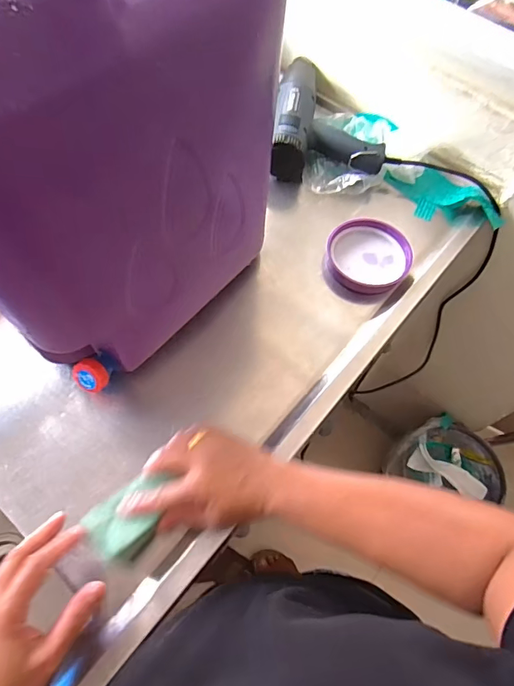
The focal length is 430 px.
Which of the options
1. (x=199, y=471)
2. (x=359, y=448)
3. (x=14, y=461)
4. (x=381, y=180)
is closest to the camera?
(x=199, y=471)

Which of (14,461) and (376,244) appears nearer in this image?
(14,461)

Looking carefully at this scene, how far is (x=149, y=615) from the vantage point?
16.22 inches

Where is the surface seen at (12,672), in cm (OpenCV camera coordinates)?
(-17.9, 24.1, 31.7)

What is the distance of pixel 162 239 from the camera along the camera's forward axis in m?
0.382

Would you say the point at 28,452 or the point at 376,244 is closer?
the point at 28,452

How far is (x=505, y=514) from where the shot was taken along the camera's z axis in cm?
32.3

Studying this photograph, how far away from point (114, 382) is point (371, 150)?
1.654 ft

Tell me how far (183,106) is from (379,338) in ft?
1.163

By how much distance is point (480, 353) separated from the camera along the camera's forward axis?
931mm

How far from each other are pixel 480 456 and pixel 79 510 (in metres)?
1.042

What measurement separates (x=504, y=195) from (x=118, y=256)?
0.620 metres

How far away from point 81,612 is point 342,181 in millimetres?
617

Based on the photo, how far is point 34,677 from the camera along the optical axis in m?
0.325

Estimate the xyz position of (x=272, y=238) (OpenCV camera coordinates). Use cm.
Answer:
(2.4, -15.6, 64.8)

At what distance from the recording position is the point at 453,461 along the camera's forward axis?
1.091 metres

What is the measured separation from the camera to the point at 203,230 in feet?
1.400

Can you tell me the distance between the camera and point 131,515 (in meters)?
0.428

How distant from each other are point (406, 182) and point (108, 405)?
560mm

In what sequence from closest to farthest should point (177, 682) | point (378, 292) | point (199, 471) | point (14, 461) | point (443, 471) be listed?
point (177, 682) < point (199, 471) < point (14, 461) < point (378, 292) < point (443, 471)

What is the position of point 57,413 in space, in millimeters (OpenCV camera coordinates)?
(-233, 82, 504)

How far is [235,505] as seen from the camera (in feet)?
1.341

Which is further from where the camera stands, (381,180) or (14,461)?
(381,180)
